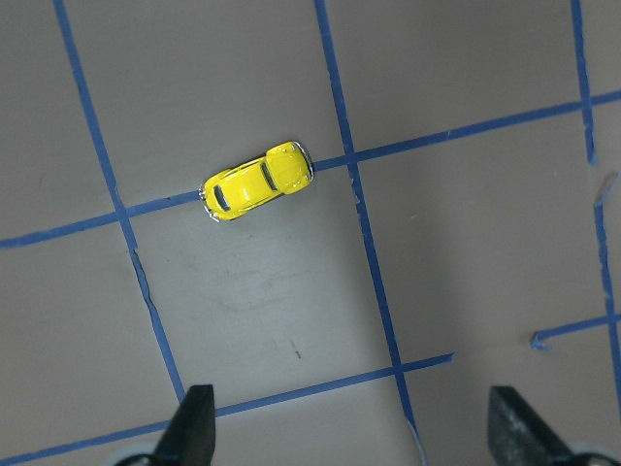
Looking at the wrist camera feed, what's the up/down separation between the yellow beetle car @ (281, 172) and the gripper's pointing line?
A. up: 9 centimeters B. down: 9 centimeters
A
How far does the TCP still need to travel forward to reach the level of the yellow beetle car @ (281, 172)?
A. 26 centimeters B. 13 centimeters
A
how much do we shift the wrist sideways to center the fingers on the yellow beetle car @ (281, 172)
A. left: 4 centimeters B. right: 4 centimeters
A
